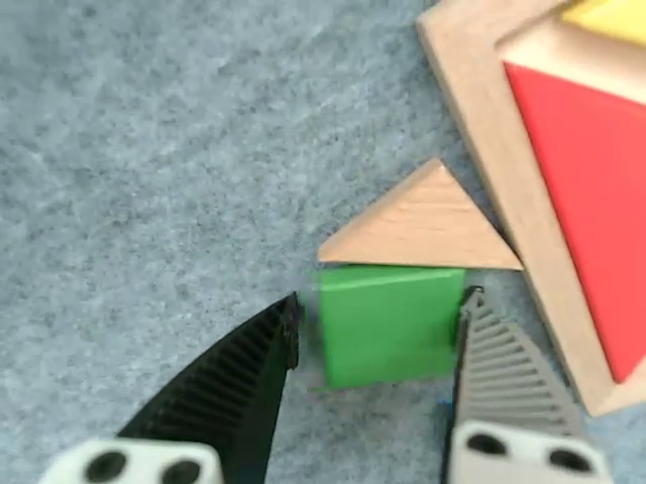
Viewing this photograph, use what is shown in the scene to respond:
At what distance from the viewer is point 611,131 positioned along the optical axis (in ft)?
0.30

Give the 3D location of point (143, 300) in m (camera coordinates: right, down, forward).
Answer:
(-0.047, 0.016, 0.120)

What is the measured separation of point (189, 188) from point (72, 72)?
0.03 metres

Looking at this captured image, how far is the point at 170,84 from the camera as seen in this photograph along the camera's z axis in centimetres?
9.4

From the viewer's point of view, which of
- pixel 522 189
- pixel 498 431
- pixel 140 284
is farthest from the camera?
pixel 140 284

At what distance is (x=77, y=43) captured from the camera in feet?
0.29

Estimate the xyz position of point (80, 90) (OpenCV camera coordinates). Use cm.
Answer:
(-5.0, -3.1, 9.4)

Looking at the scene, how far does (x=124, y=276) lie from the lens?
11.6 cm

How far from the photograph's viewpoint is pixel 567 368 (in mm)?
124

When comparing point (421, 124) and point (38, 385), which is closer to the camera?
point (421, 124)

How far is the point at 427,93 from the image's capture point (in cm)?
9.6

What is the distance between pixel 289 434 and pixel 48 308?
0.08m

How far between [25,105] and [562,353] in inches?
5.53

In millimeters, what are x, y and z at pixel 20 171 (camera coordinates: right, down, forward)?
(-67, -16, 102)

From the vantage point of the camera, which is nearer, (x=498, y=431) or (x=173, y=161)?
(x=498, y=431)

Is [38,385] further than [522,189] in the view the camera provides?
Yes

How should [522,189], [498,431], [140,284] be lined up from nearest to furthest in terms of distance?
1. [498,431]
2. [522,189]
3. [140,284]

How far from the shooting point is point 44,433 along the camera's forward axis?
144 millimetres

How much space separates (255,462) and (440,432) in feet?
0.26

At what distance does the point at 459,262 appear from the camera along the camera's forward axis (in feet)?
0.34

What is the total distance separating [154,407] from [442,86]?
0.271ft

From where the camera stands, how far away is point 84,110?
0.10 metres

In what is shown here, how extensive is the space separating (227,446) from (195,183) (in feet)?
0.18
